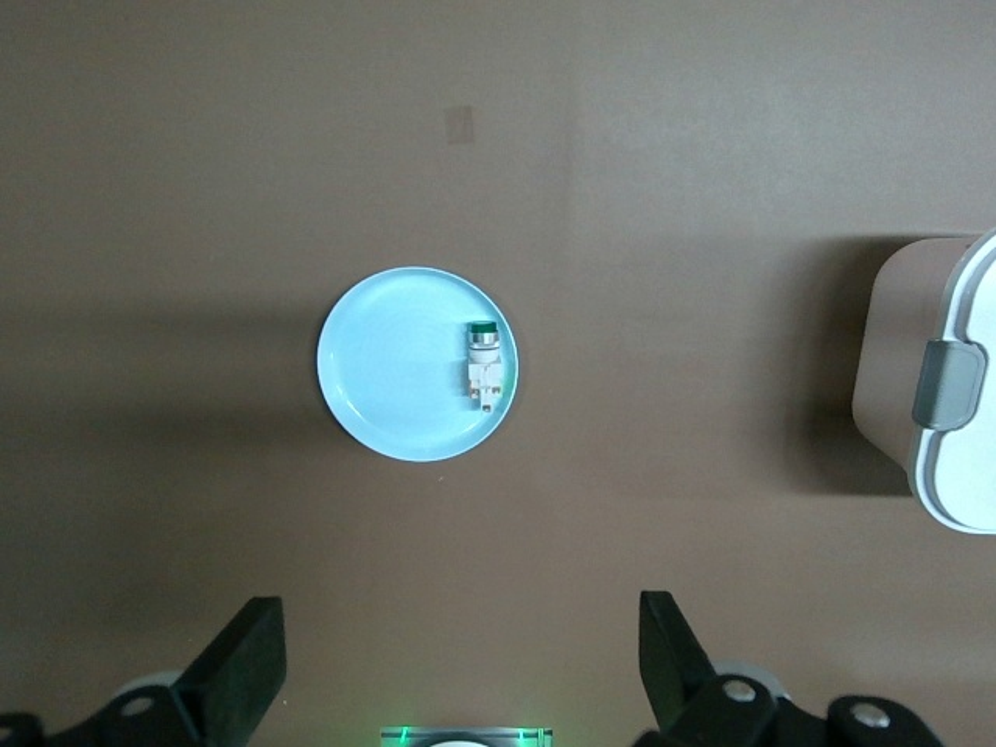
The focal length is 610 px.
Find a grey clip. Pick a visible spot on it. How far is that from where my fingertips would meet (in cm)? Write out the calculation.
Where the fingertips would meet: pixel (465, 608), depth ~ 16.4 cm
Grey clip: pixel (950, 382), depth ~ 42.5 cm
Ahead = object depth - fingertip depth = 42.5 - 16.4 = 26.1 cm
Right of the fingertips ~ 32.8 cm
Down from the fingertips ~ -6.1 cm
Distance = sqrt(ahead**2 + right**2 + down**2) = sqrt(26.1**2 + 32.8**2 + (-6.1)**2) = 42.4 cm
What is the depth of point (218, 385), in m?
0.58
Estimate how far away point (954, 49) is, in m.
0.51
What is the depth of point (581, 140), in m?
0.52
